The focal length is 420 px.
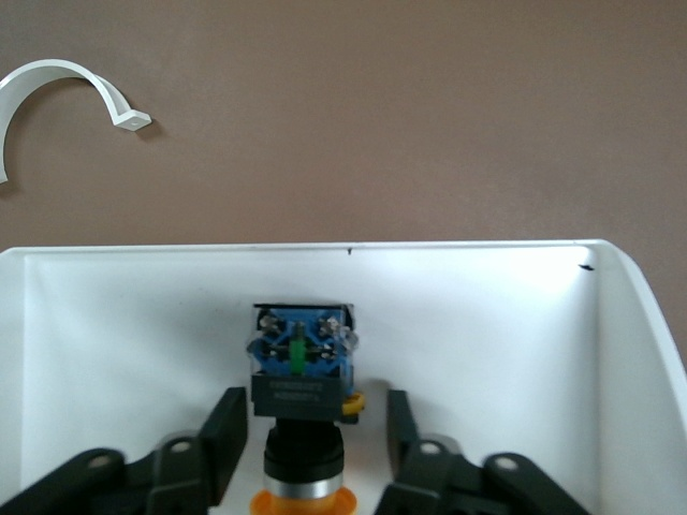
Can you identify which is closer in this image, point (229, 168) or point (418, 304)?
point (418, 304)

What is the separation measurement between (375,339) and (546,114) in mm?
296

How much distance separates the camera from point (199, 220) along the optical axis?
1.320 ft

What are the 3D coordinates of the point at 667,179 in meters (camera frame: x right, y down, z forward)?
(0.269, -0.067, 0.345)

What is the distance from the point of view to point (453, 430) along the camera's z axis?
165 mm

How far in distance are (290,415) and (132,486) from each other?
5.0cm

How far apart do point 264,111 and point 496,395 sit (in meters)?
0.331

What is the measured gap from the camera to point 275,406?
14.2 cm

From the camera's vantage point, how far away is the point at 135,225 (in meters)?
0.412

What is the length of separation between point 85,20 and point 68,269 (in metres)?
0.368

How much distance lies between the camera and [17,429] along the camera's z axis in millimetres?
189

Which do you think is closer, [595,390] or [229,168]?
[595,390]

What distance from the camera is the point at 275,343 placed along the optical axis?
149mm

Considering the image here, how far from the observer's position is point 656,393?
0.399 feet

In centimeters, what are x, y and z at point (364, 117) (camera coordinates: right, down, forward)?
(1.7, -13.0, 38.0)

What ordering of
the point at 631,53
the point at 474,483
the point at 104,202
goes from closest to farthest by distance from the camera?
1. the point at 474,483
2. the point at 631,53
3. the point at 104,202

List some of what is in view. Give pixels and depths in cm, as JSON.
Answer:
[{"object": "yellow button", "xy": [303, 369], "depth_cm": 14.4}]

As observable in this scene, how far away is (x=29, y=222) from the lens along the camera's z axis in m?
0.429
